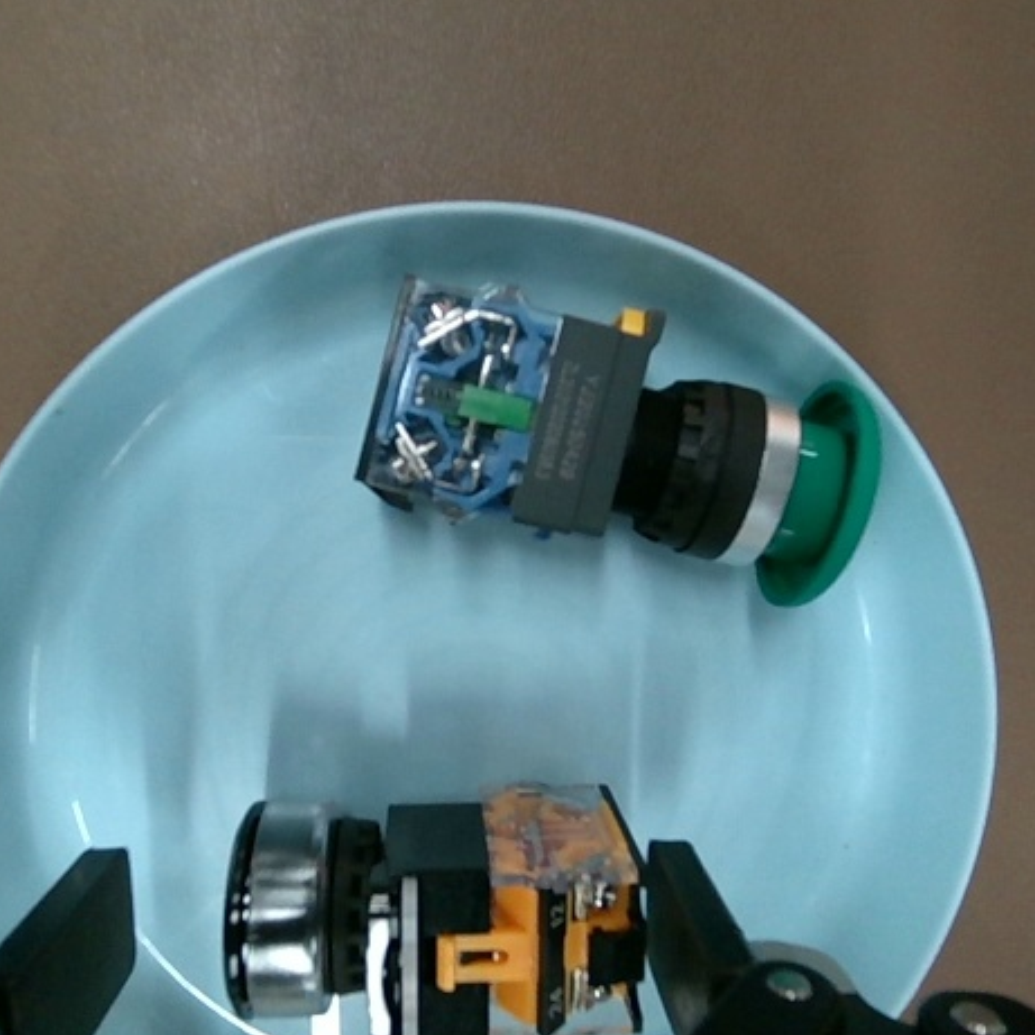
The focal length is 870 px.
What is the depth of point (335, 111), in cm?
15.7
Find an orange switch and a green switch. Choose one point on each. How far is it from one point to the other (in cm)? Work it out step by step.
Orange switch: pixel (443, 917), depth ≈ 13.5 cm
Green switch: pixel (614, 445), depth ≈ 13.4 cm
Gap across the image ≈ 7.8 cm
Depth gap = 13.5 − 13.4 = 0.1 cm
Total distance = √(gap across the image² + depth gap²) = √(7.8² + 0.1²) = 7.8 cm
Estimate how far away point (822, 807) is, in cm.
17.1
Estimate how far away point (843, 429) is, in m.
0.142
